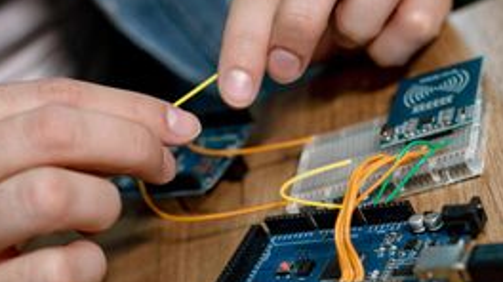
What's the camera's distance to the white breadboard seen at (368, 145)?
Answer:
55.8 centimeters
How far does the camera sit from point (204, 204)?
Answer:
59.6 centimeters
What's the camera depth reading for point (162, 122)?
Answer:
52.6 centimeters
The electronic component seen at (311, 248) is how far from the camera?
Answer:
50.5 centimeters
